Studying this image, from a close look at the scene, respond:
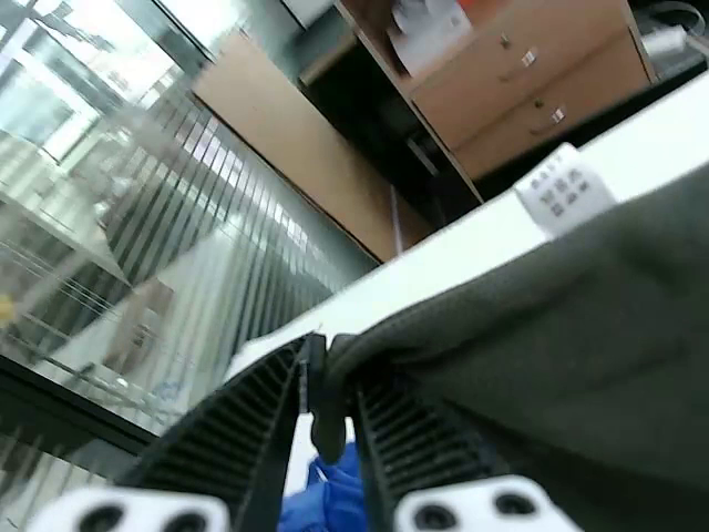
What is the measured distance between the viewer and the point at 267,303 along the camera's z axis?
148.0 cm

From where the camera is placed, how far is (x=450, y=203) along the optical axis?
6.714 ft

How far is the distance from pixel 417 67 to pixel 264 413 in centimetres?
172.2

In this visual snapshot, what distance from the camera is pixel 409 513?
0.071 m

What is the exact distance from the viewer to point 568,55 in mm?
1496

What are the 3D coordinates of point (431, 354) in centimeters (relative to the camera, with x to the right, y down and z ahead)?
(1.9, 2.1, 12.0)

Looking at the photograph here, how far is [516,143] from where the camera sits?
1675mm

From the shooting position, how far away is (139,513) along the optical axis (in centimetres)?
6.9

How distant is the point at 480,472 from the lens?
3.27 inches

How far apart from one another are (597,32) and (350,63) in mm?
959

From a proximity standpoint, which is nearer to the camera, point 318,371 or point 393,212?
point 318,371

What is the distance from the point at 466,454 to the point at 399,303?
50.2cm

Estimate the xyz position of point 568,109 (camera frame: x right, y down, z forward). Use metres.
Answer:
(0.682, -0.500, 1.596)

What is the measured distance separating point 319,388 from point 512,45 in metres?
1.595

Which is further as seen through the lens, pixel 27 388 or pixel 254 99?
pixel 254 99

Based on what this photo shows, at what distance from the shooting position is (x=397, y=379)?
0.111 meters

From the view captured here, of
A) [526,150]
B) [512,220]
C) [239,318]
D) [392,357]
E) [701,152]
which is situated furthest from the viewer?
[526,150]

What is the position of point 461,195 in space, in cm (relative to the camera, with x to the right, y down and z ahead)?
(43.4, -28.8, 202.6)

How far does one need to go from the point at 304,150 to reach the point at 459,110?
54.7 cm

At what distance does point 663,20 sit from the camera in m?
1.725

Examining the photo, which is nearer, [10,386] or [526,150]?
[10,386]

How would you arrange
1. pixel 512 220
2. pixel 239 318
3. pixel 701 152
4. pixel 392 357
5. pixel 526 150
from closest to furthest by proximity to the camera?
pixel 392 357 < pixel 701 152 < pixel 512 220 < pixel 239 318 < pixel 526 150

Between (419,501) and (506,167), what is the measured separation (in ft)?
5.815
